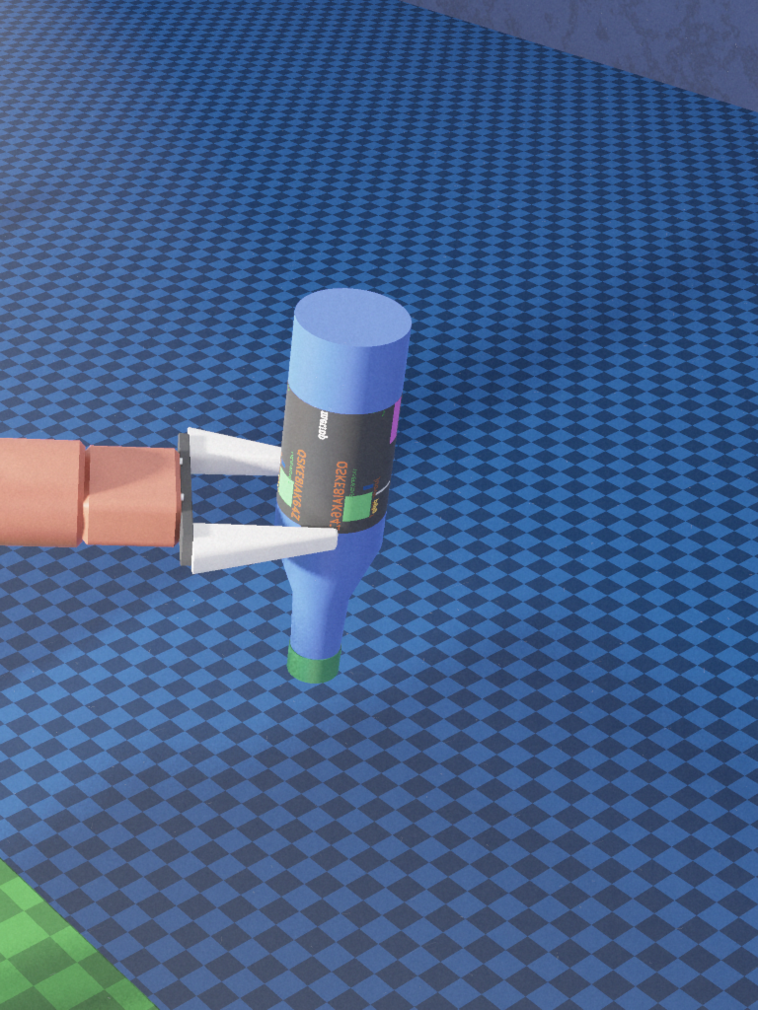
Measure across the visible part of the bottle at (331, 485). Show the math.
Physical size: about 5.8 cm
Opposite edges: (279, 480), (388, 491)
Size in pixels = sqrt((388 - 279)^2 + (491 - 480)^2) = 110 px
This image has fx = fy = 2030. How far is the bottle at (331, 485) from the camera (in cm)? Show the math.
Distance from the camera = focal length * physical size / size in pixels = 2030 * 5.8 / 110 = 107.0 cm
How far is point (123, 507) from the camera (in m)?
1.05
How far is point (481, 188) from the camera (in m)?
4.06
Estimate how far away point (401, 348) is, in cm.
102.8
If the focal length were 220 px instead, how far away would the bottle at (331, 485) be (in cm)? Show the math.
Distance from the camera = focal length * physical size / size in pixels = 220 * 5.8 / 110 = 11.6 cm
